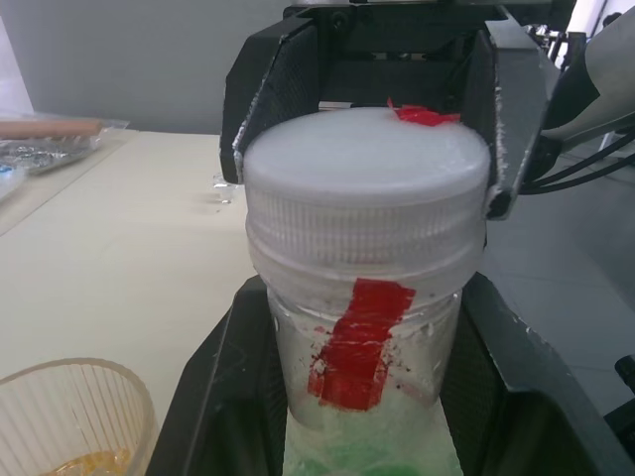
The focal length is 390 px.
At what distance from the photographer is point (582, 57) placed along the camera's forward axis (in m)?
0.25

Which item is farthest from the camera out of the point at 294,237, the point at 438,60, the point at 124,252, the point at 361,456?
the point at 124,252

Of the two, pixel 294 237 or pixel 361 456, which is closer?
pixel 294 237

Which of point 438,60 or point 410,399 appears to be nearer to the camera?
point 410,399

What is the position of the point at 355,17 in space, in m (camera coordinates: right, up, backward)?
(0.010, 0.060, -0.105)

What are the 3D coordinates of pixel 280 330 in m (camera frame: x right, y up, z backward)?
(-0.006, -0.015, -0.065)

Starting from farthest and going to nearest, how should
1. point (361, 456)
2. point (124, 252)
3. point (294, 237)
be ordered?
point (124, 252) > point (361, 456) > point (294, 237)

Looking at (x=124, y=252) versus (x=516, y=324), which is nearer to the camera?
(x=516, y=324)

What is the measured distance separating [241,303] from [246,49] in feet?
0.17

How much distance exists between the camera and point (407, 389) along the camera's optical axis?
0.215ft

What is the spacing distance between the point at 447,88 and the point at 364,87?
2.4 cm

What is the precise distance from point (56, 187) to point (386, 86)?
0.46 meters

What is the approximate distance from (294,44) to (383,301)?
0.06 metres

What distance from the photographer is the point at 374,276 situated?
0.175 feet

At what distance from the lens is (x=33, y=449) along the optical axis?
0.15 metres

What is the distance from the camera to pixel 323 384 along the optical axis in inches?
2.52

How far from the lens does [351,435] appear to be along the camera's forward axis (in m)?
0.07

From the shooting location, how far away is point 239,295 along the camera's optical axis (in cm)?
7.2

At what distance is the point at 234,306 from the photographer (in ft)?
0.23

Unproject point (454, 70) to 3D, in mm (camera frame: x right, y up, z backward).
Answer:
(38, 46, -106)

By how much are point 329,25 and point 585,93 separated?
226mm

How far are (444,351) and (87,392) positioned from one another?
14.6 centimetres

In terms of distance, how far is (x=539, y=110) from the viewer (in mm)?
63
